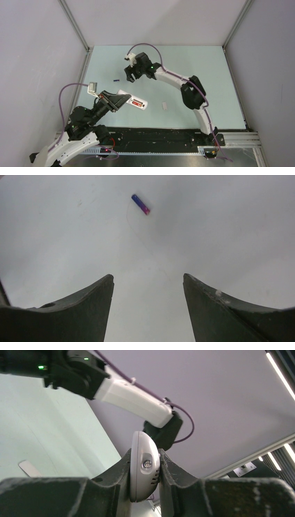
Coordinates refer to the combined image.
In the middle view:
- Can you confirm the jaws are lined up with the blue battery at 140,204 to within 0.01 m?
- No
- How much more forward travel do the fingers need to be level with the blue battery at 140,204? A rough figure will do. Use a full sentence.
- In the pointing direction, the distance still to close between the jaws and the blue battery at 140,204 is 0.16 m.
